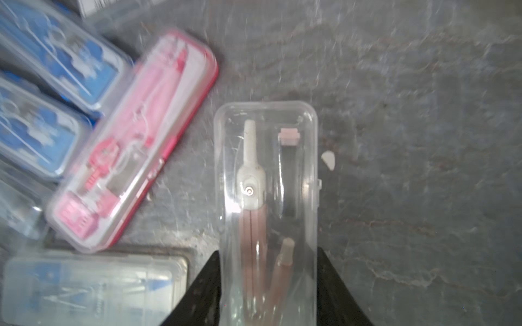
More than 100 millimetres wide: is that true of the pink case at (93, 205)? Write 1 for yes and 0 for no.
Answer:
0
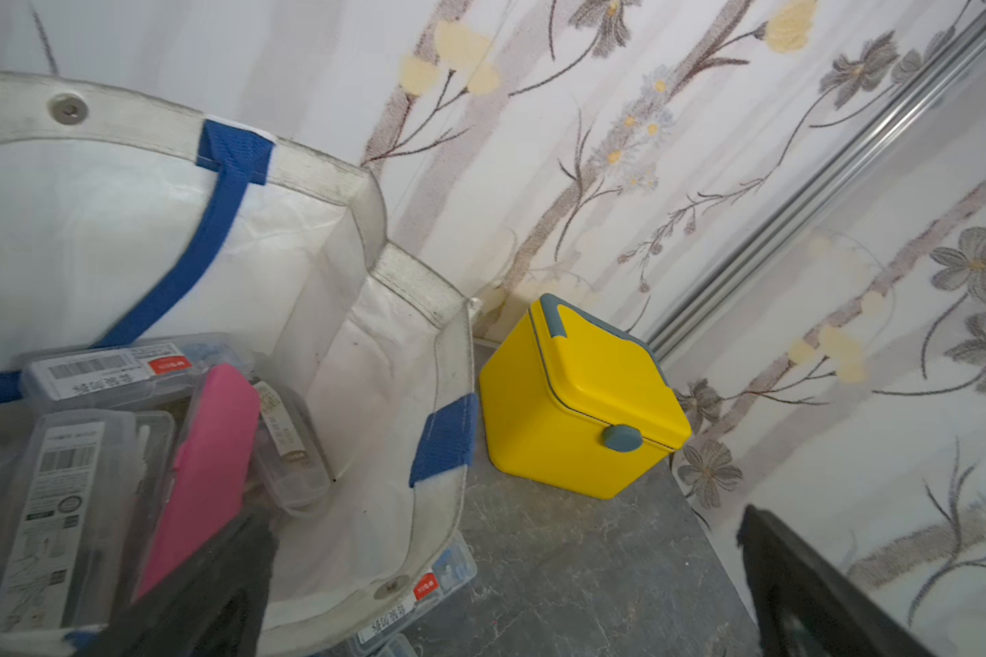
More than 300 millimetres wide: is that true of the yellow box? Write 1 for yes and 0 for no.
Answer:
0
